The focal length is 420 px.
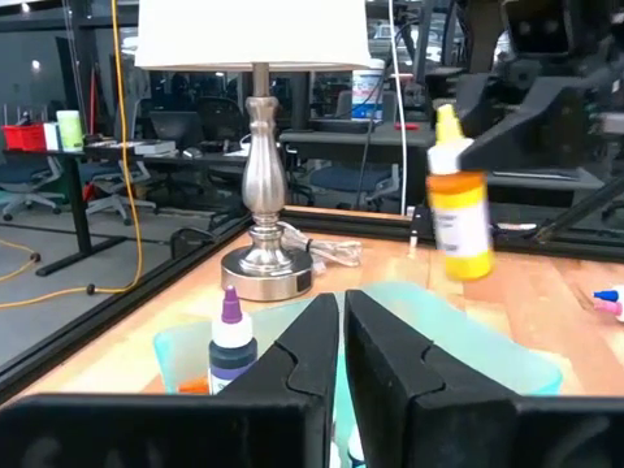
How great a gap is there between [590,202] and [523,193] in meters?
0.249

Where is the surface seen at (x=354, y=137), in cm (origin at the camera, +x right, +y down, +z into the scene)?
(11.2, -25.7, 112.5)

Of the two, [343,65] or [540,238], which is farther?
[540,238]

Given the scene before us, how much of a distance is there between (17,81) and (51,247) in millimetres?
1598

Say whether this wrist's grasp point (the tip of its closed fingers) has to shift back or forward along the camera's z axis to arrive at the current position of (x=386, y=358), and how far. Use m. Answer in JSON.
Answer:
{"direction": "back", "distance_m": 0.040}

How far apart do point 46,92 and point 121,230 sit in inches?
54.12

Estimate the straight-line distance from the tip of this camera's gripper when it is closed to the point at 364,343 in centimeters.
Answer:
2.9

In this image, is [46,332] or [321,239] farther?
[46,332]

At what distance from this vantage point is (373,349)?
7.5 centimetres

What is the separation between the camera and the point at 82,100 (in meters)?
2.840

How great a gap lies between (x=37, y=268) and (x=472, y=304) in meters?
2.447

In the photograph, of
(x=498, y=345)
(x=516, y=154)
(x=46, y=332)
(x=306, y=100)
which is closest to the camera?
(x=516, y=154)

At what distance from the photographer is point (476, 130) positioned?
29.8 cm

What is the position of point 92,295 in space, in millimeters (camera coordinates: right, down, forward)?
(-1050, 296, 1984)

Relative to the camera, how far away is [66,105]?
10.530ft

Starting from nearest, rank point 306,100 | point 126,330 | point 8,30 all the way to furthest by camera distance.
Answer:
point 126,330 < point 306,100 < point 8,30

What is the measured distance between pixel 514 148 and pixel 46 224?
11.274 feet

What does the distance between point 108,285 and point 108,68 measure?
182.3 cm

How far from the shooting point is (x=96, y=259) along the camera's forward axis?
2.415 m

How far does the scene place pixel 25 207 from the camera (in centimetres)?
331.4

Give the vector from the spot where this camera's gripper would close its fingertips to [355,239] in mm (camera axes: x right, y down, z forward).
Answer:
(69, -10, 647)

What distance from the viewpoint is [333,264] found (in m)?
0.634

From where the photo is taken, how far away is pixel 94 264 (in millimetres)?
2332

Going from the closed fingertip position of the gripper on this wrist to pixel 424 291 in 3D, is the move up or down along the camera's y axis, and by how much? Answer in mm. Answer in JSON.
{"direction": "down", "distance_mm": 35}

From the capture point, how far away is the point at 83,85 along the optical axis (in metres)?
2.886

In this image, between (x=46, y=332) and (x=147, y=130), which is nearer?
(x=46, y=332)

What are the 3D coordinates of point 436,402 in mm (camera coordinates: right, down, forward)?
(16, 22, 54)
